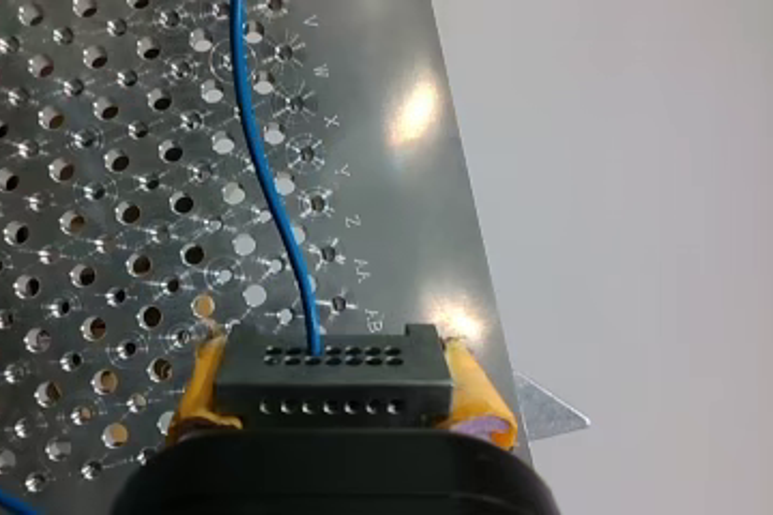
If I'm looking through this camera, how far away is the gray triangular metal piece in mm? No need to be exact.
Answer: 269 mm.
